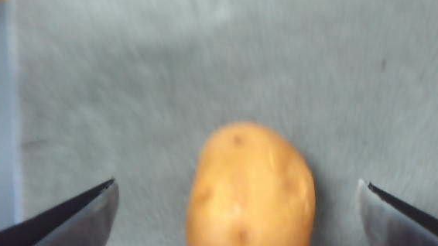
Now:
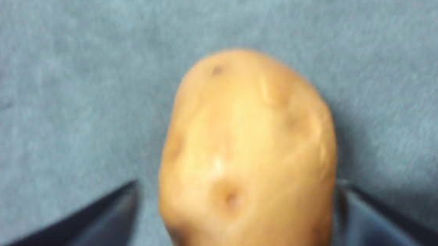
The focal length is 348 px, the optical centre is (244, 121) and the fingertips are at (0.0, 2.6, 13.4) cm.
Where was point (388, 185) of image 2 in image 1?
[342, 231]
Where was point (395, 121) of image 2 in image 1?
[349, 183]
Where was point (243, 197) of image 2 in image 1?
[252, 234]
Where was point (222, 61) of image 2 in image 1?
[241, 134]
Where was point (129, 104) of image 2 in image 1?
[147, 150]
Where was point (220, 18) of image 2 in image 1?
[225, 90]
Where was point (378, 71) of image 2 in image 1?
[340, 143]
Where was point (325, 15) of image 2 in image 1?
[303, 97]
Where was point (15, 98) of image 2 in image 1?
[51, 136]
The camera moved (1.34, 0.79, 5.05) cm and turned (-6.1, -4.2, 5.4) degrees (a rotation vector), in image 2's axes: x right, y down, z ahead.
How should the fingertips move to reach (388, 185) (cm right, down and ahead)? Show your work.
Same point in image 1: (342, 231)
Lens distortion: small
With the camera's turn undone = (342, 231) rotated by (6.1, 4.2, -5.4) degrees = (375, 183)
Disparity in x = 375 - 388 = -13 px
Pixels from centre = 375 - 244 = 131 px
Depth = (focal length * move right - pixels from centre * move ahead) / disparity = (348 * 1.34 - 131 * 5.05) / (-13) = (466.32 - 661.55) / (-13) = -195.23 / (-13) = 15.0 cm
Right of the camera = (x - centre x) * depth / focal length = (388 - 244) * 15.0 / 348 = 6.2 cm
Down from the camera = (y - centre y) * depth / focal length = (185 - 121) * 15.0 / 348 = 2.8 cm
Offset = (right, down, depth) - fingertips = (6.2, 2.8, 15.0) - (0.0, 2.6, 13.4) = (6.2, 0.2, 1.6) cm
Is that point where the fingertips would close? no
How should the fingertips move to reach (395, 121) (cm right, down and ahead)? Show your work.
Same point in image 1: (349, 183)
Lens distortion: small
With the camera's turn undone = (349, 183) rotated by (6.1, 4.2, -5.4) degrees = (380, 135)
Disparity in x = 380 - 395 = -15 px
Pixels from centre = 380 - 244 = 136 px
Depth = (focal length * move right - pixels from centre * move ahead) / disparity = (348 * 1.34 - 136 * 5.05) / (-15) = (466.32 - 686.8) / (-15) = -220.48 / (-15) = 14.7 cm
Right of the camera = (x - centre x) * depth / focal length = (395 - 244) * 14.7 / 348 = 6.4 cm
Down from the camera = (y - centre y) * depth / focal length = (121 - 121) * 14.7 / 348 = 0.0 cm
Offset = (right, down, depth) - fingertips = (6.4, 0.0, 14.7) - (0.0, 2.6, 13.4) = (6.4, -2.6, 1.3) cm
Is that point where the fingertips would close? no
